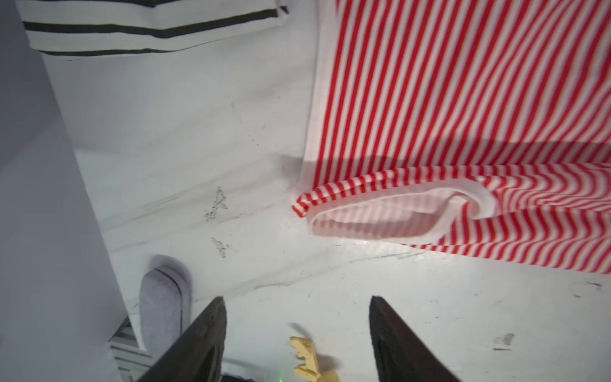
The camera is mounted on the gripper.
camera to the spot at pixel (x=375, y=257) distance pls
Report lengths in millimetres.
About 229 millimetres
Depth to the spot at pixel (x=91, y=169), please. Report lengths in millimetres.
About 253 millimetres
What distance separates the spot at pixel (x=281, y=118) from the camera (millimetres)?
About 194 millimetres
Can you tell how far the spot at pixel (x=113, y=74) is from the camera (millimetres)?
About 206 millimetres
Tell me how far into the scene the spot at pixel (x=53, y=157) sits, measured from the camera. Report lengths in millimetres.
About 247 millimetres
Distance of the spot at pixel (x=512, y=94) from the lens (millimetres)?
About 160 millimetres
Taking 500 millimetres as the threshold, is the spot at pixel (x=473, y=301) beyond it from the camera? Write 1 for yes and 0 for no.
0
